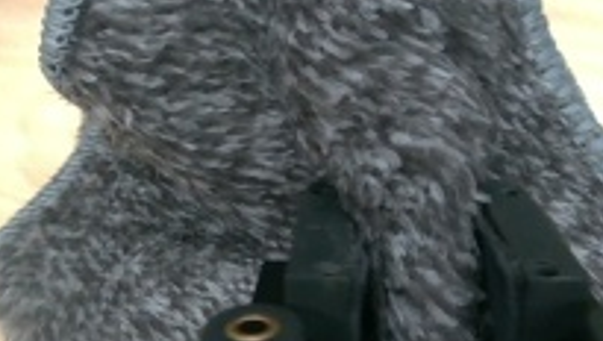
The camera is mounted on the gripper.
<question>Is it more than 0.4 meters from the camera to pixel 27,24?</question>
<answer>no</answer>
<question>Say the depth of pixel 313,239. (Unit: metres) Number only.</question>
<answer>0.086</answer>
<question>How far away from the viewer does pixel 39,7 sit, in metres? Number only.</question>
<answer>0.181</answer>
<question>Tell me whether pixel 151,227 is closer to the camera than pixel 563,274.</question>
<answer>no</answer>
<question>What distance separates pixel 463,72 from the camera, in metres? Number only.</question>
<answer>0.092</answer>
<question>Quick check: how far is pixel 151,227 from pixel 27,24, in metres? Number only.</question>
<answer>0.089</answer>
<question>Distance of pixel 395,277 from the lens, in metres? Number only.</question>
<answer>0.085</answer>
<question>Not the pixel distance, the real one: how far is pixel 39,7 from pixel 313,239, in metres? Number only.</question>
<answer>0.132</answer>
